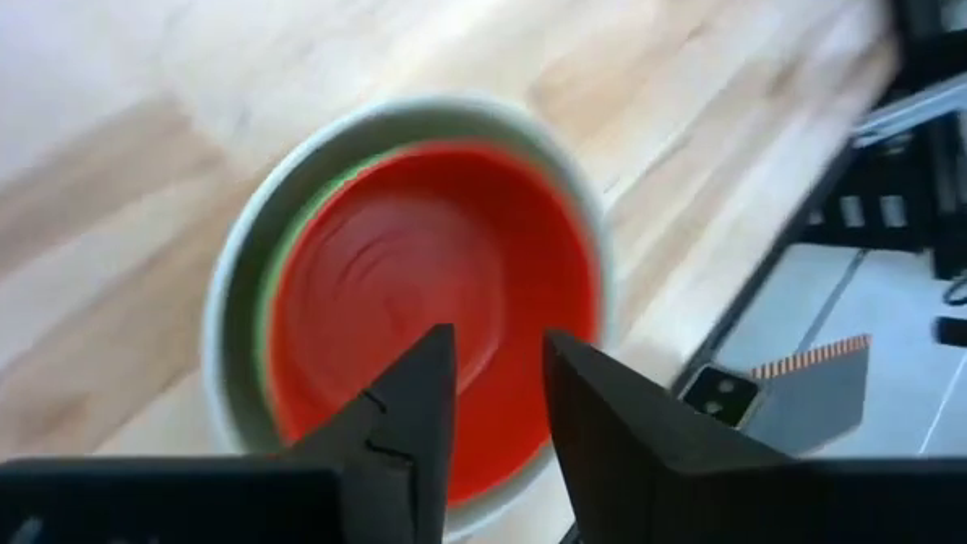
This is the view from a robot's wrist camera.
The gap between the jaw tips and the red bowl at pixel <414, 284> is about 10.2 cm.
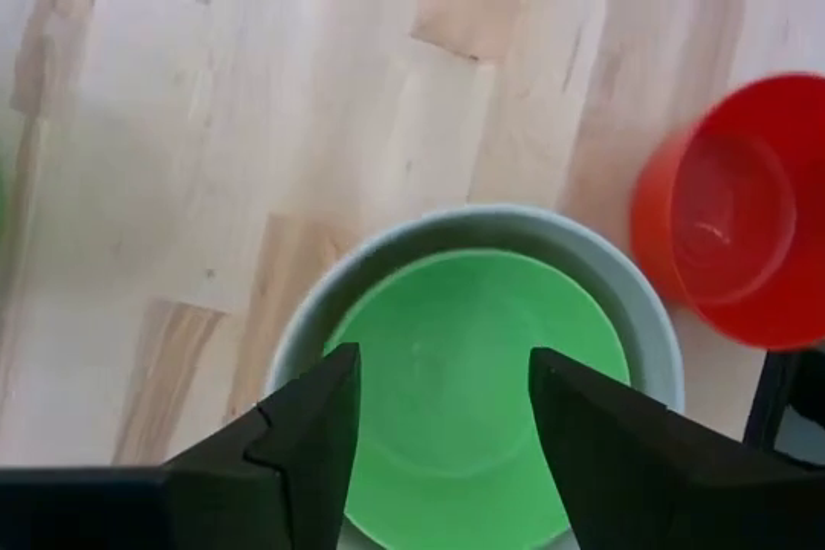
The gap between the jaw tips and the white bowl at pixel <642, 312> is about 10.9 cm.
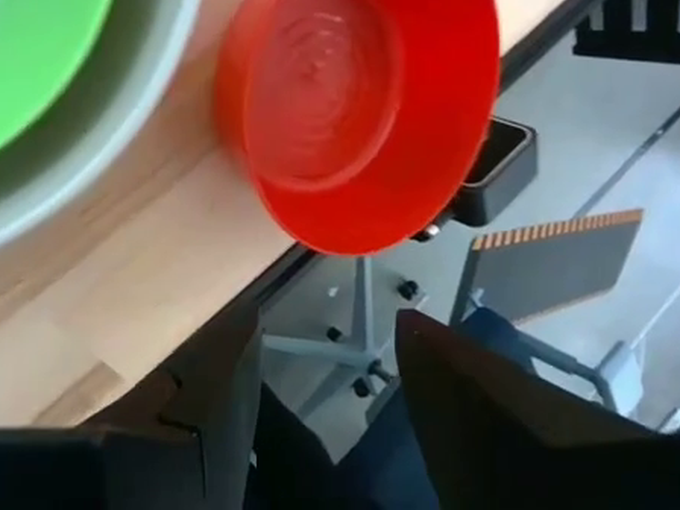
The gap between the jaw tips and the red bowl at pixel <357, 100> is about 14.2 cm.
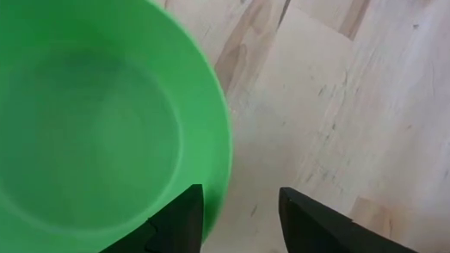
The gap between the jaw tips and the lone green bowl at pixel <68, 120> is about 8.7 cm.
